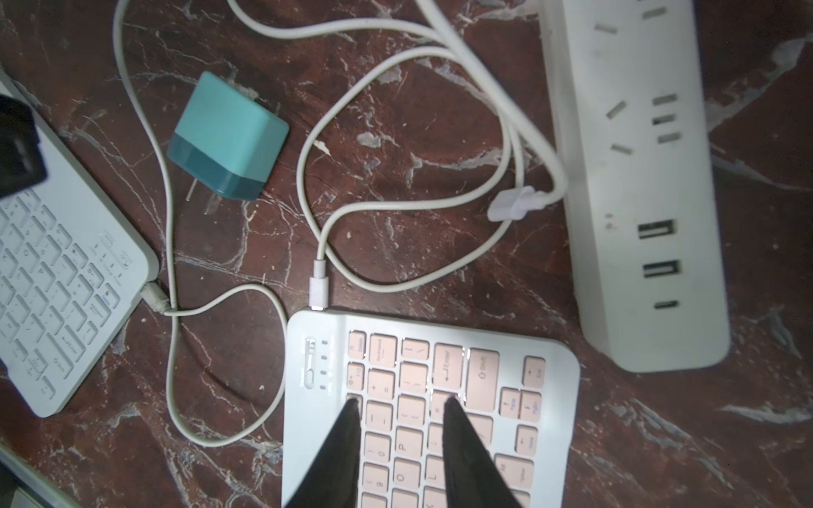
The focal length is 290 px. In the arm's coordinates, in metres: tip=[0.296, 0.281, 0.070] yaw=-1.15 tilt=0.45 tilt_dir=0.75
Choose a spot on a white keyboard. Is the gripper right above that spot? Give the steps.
White keyboard: pixel (396, 364)
Spot straight below the gripper: (416, 352)
Error right in the picture ≈ -0.011 m
Error up in the picture ≈ -0.007 m
Picture right, in the arm's axes = (cos(yaw), sin(yaw)) = (cos(-1.15), sin(-1.15)) = (0.408, -0.913)
Picture up, in the arm's axes = (-sin(yaw), cos(yaw)) = (0.913, 0.408)
Move = error right × picture right + error up × picture up = -0.011 × (0.408, -0.913) + (-0.007) × (0.913, 0.408) = (-0.011, 0.007) m
Goal = tip + move = (0.296, 0.281) + (-0.011, 0.007) = (0.285, 0.288) m
Length of the move = √((-0.011)² + 0.007²) = 0.013 m
Lined up (within 0.02 m)? 0.013 < 0.02, so yes
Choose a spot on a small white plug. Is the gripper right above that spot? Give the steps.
Small white plug: pixel (504, 210)
Spot straight below the gripper: (416, 352)
Error right in the picture ≈ 0.037 m
Error up in the picture ≈ 0.066 m
Picture right, in the arm's axes = (cos(yaw), sin(yaw)) = (cos(-1.15), sin(-1.15)) = (0.408, -0.913)
Picture up, in the arm's axes = (-sin(yaw), cos(yaw)) = (0.913, 0.408)
Move = error right × picture right + error up × picture up = 0.037 × (0.408, -0.913) + 0.066 × (0.913, 0.408) = (0.075, -0.007) m
Goal = tip + move = (0.296, 0.281) + (0.075, -0.007) = (0.371, 0.274) m
Length of the move = √(0.075² + (-0.007)²) = 0.075 m
Lined up (within 0.02 m)? 0.075 ≥ 0.02, so no
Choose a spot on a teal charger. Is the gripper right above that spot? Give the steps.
Teal charger: pixel (227, 142)
Spot straight below the gripper: (416, 352)
Error right in the picture ≈ -0.088 m
Error up in the picture ≈ 0.096 m
Picture right, in the arm's axes = (cos(yaw), sin(yaw)) = (cos(-1.15), sin(-1.15)) = (0.408, -0.913)
Picture up, in the arm's axes = (-sin(yaw), cos(yaw)) = (0.913, 0.408)
Move = error right × picture right + error up × picture up = -0.088 × (0.408, -0.913) + 0.096 × (0.913, 0.408) = (0.052, 0.120) m
Goal = tip + move = (0.296, 0.281) + (0.052, 0.120) = (0.348, 0.401) m
Length of the move = √(0.052² + 0.120²) = 0.131 m
Lined up (within 0.02 m)? 0.131 ≥ 0.02, so no
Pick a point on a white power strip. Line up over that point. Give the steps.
White power strip: pixel (622, 67)
Spot straight below the gripper: (416, 352)
Error right in the picture ≈ 0.077 m
Error up in the picture ≈ 0.113 m
Picture right, in the arm's axes = (cos(yaw), sin(yaw)) = (cos(-1.15), sin(-1.15)) = (0.408, -0.913)
Picture up, in the arm's axes = (-sin(yaw), cos(yaw)) = (0.913, 0.408)
Move = error right × picture right + error up × picture up = 0.077 × (0.408, -0.913) + 0.113 × (0.913, 0.408) = (0.135, -0.024) m
Goal = tip + move = (0.296, 0.281) + (0.135, -0.024) = (0.431, 0.257) m
Length of the move = √(0.135² + (-0.024)²) = 0.137 m
Lined up to begin with (within 0.02 m)? 0.137 ≥ 0.02, so no
